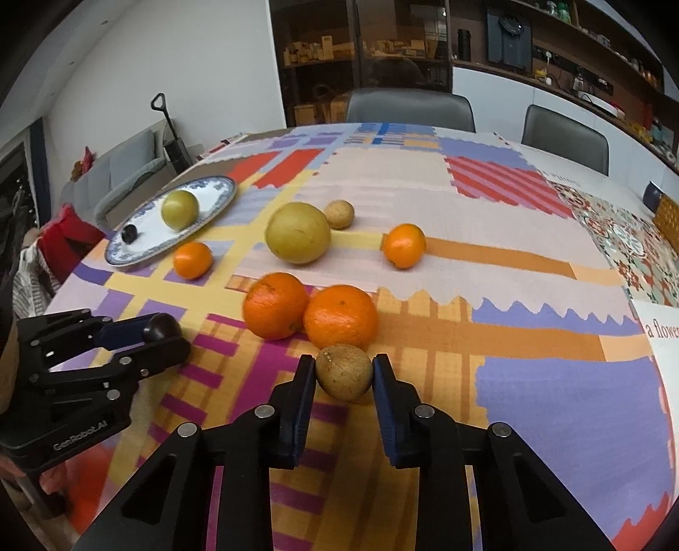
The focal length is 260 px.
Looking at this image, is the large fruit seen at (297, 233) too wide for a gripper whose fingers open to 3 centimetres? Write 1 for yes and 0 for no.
1

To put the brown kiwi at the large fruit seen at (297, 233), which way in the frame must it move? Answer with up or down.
up

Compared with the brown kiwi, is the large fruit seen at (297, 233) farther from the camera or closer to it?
farther

